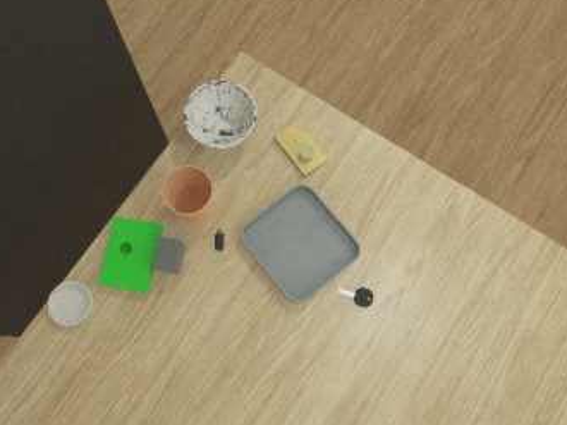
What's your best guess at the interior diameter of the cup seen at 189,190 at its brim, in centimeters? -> 6.9
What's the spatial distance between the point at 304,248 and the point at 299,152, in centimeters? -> 14.8
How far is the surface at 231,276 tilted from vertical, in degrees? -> 90
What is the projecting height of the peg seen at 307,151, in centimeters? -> 0.9
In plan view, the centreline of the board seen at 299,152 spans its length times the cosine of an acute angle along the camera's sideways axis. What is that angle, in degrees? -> 53
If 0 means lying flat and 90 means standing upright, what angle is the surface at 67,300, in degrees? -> 1
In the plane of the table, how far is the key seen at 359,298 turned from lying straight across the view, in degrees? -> 16
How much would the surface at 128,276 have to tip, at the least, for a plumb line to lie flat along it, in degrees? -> 90
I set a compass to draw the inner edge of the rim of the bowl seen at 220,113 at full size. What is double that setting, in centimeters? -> 10.2
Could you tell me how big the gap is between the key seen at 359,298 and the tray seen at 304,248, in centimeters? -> 1.6
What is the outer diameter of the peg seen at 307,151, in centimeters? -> 2.3
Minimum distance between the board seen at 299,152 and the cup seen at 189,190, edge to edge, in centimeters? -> 13.2
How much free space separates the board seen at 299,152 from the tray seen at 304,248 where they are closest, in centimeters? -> 1.7
